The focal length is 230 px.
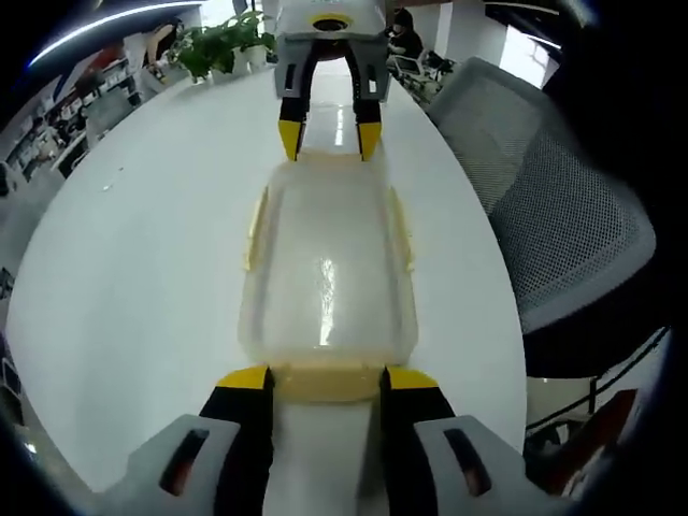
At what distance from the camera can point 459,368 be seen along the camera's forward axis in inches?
5.08

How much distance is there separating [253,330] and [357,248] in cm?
8.6

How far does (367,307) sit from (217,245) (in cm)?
13.4

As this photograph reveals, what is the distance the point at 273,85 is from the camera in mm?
437

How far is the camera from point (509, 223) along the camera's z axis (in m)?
0.21

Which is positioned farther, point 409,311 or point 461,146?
point 461,146

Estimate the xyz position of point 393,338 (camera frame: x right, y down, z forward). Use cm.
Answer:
(3.3, 4.5, 12.5)

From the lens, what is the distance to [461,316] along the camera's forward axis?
149mm

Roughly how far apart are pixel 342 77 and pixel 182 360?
680mm

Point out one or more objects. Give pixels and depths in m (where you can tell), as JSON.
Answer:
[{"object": "grey mesh office chair", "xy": [558, 215]}, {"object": "white table", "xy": [140, 269]}, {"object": "end latch", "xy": [328, 384], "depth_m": 0.108}, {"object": "clear plastic container", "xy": [326, 269]}]

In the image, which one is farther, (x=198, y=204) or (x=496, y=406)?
(x=198, y=204)

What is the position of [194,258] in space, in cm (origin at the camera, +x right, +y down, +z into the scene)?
(-12.3, -0.1, 16.9)

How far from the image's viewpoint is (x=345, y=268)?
0.479 ft

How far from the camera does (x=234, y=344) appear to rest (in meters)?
0.14

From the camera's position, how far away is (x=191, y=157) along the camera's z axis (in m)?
0.26

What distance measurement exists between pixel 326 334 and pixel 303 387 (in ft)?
0.11

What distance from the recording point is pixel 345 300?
13.6cm
